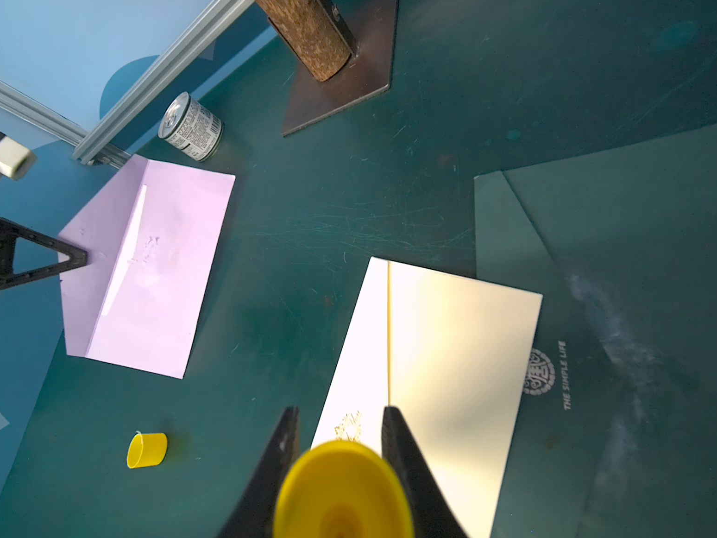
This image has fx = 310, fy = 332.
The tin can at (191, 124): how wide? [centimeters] roughly 9.1 centimeters
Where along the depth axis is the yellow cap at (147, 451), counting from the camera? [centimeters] Approximately 30.0 centimeters.
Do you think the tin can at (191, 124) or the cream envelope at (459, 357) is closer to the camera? I'd say the cream envelope.
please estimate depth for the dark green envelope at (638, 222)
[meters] I'd say 0.155 meters.
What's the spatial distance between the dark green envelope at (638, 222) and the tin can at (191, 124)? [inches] Best guess: 19.6 inches.
